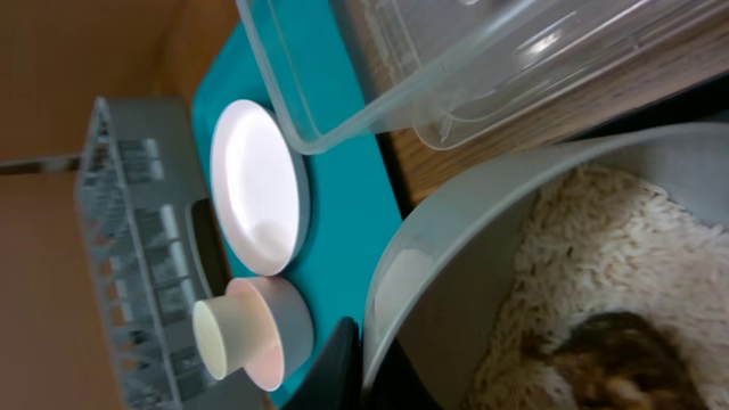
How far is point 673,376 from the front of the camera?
4.96 inches

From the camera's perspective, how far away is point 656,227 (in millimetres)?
125

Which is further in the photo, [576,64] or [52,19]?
[52,19]

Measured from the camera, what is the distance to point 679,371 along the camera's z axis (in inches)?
4.98

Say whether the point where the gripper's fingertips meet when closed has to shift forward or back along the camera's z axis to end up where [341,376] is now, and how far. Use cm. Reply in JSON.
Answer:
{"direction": "back", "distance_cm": 3.1}

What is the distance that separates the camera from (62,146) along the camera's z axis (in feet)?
2.626

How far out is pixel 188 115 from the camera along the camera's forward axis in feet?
1.789

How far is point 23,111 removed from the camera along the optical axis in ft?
2.067

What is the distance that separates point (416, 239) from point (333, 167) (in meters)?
0.232

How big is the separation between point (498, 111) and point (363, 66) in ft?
0.384

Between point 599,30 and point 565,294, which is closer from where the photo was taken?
point 565,294

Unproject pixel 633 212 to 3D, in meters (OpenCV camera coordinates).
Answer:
(0.094, 0.003, 0.126)

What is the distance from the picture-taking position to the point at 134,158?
1.611 feet

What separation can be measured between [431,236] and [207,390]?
1.633 feet

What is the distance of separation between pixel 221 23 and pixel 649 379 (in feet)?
1.595

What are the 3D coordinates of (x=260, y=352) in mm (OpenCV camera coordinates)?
(-98, 145, 357)

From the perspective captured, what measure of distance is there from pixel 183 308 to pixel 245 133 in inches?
10.06

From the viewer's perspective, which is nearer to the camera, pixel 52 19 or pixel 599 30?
pixel 599 30

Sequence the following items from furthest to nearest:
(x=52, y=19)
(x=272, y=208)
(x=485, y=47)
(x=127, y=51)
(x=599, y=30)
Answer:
(x=127, y=51)
(x=52, y=19)
(x=272, y=208)
(x=599, y=30)
(x=485, y=47)

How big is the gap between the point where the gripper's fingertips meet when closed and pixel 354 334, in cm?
1.1

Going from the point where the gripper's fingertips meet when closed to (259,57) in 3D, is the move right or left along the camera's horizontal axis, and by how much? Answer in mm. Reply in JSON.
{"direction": "left", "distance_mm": 53}

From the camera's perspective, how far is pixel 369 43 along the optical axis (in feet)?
0.881

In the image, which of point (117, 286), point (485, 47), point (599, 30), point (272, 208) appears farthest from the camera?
point (117, 286)

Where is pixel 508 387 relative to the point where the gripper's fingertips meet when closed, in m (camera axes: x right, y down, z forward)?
(0.054, 0.032, 0.038)

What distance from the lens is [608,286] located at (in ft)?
0.436

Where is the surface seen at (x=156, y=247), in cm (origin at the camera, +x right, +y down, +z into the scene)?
(-27.0, 5.8, 48.5)

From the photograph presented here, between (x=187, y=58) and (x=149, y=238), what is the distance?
256 mm
